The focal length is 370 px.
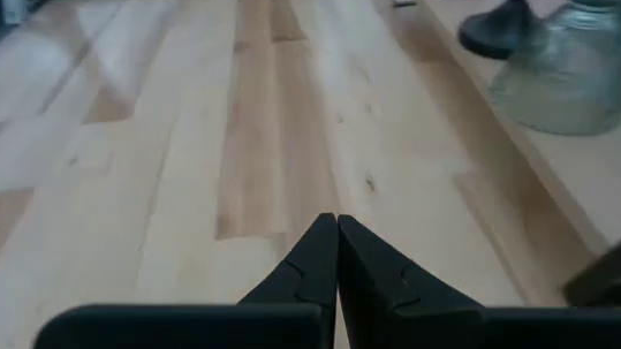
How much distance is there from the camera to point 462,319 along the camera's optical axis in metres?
0.037

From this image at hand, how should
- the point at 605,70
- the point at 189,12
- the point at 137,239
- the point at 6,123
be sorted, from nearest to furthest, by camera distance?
1. the point at 605,70
2. the point at 137,239
3. the point at 6,123
4. the point at 189,12

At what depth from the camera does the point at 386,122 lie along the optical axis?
0.296 m

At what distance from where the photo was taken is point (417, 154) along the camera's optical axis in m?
0.266

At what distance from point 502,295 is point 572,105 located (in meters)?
0.107

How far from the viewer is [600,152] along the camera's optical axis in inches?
7.50

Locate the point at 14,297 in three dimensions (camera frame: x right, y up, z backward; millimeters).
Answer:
(-167, -70, -207)

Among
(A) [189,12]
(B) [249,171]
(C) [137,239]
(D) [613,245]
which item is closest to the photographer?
(D) [613,245]

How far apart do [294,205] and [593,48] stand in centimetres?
18.2

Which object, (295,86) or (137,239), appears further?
(295,86)

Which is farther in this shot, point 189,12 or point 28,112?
point 189,12

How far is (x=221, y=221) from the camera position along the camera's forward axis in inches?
9.30

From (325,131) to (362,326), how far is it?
0.750 ft

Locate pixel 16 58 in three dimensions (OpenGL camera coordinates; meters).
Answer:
(-0.364, 0.144, -0.445)

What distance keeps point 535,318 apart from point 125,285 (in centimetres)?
21.9

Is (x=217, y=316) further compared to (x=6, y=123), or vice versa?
(x=6, y=123)

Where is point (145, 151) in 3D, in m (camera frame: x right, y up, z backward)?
(-0.131, 0.019, -0.293)

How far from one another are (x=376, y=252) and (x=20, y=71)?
1.664 feet

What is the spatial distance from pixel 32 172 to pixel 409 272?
12.62 inches

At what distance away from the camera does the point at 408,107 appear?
30.8cm

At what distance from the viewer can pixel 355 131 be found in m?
0.291

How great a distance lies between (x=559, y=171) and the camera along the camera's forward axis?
18.3 centimetres

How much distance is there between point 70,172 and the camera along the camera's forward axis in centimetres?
28.2
